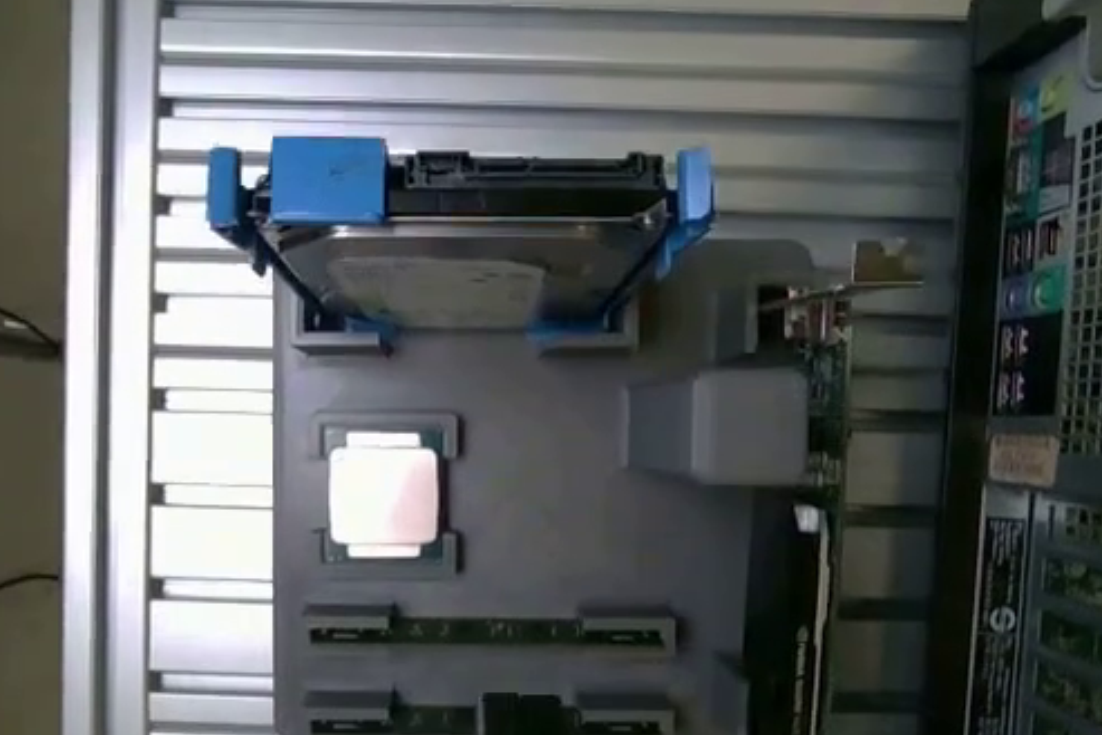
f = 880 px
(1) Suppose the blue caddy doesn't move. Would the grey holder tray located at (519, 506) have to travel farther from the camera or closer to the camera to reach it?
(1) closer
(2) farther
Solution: 1
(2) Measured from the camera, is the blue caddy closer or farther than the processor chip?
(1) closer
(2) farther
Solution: 1
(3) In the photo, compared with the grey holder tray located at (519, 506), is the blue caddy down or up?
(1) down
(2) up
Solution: 2
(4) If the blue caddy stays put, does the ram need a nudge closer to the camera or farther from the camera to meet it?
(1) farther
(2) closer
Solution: 2
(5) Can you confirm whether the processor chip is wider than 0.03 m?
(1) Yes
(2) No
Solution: 1
